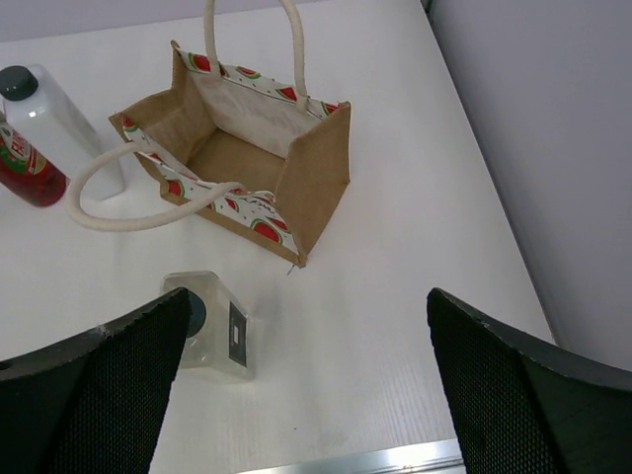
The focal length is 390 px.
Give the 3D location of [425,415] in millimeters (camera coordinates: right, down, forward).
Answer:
(115, 185, 406)

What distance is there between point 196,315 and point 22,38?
69.8 cm

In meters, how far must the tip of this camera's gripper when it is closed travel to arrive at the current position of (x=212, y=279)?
0.17

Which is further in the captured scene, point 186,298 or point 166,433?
point 166,433

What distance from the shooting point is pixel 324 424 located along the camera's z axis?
40.5 centimetres

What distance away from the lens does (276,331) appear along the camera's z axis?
0.45 m

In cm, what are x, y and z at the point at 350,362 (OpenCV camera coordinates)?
(3.8, 13.6, 43.0)

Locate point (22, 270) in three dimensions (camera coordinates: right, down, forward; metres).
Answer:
(-0.373, 0.038, 0.485)

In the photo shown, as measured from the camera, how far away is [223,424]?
0.41m

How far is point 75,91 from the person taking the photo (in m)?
0.61

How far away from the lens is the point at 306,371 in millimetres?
427

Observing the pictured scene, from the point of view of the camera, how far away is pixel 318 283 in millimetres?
467

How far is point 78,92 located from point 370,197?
49.1cm

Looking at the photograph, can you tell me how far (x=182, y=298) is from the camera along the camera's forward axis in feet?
0.46

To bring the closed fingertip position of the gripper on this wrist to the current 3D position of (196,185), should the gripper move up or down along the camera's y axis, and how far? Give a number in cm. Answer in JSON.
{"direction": "up", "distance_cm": 7.7}

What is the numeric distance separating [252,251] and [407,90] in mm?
343

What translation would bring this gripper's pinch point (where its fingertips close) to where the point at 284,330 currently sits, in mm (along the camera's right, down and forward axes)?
(-32, 84, 297)

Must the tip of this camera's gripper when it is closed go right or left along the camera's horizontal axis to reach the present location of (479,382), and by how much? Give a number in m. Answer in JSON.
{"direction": "right", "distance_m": 0.047}

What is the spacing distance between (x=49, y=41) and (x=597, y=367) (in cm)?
85.4

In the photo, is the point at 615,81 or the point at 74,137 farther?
the point at 74,137

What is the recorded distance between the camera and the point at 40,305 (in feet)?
1.53

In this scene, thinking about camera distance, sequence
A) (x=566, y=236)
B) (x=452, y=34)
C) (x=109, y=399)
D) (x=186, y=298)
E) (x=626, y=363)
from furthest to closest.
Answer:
(x=452, y=34), (x=566, y=236), (x=626, y=363), (x=186, y=298), (x=109, y=399)

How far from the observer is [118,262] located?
48.6 cm

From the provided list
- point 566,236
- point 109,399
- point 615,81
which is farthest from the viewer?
point 566,236

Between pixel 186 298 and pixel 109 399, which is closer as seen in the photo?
pixel 109 399

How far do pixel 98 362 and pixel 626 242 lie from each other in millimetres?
428

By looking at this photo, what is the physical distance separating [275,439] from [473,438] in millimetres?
343
